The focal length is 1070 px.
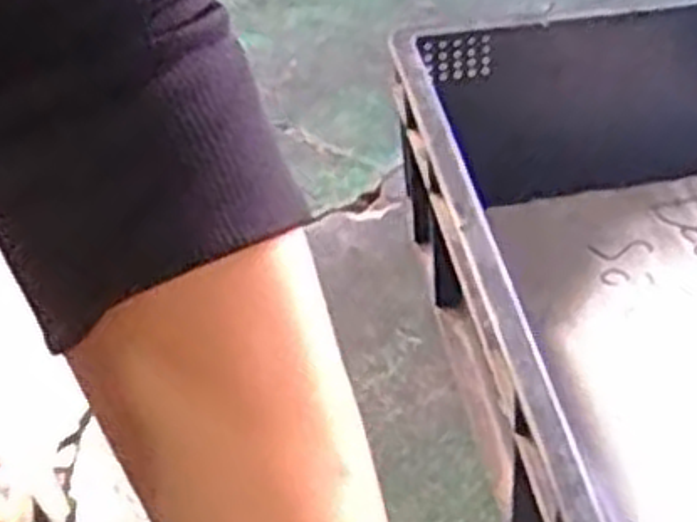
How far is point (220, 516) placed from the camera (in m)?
0.249

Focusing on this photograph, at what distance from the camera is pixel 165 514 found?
260 millimetres

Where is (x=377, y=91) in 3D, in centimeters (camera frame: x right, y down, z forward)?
(2.2, -11.5, 75.1)

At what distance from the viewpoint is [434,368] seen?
0.548 meters

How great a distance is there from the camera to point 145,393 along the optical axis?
0.253m

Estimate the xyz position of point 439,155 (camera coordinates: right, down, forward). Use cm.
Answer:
(4.1, -4.6, 47.6)

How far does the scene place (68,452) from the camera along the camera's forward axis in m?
0.529

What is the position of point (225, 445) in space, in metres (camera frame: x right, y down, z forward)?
(-0.027, 0.042, 0.247)

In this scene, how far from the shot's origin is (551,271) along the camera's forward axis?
0.585 metres

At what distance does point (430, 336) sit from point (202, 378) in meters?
0.316

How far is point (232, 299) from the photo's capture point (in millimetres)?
247

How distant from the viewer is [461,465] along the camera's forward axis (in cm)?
50.1

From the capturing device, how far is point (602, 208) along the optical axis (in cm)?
62.5
